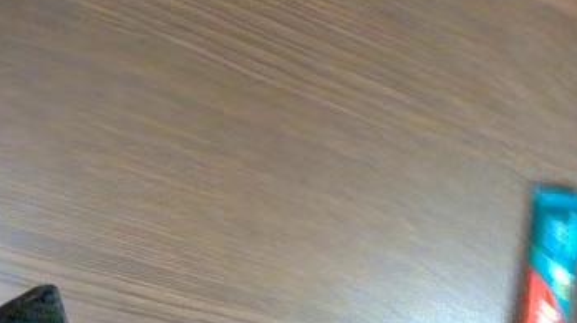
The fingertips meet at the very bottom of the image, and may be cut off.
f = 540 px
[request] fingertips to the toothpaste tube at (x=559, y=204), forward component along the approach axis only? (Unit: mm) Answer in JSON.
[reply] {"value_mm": 214}
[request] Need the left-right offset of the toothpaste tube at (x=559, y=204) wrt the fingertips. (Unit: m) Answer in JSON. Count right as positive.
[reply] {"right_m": 0.145}
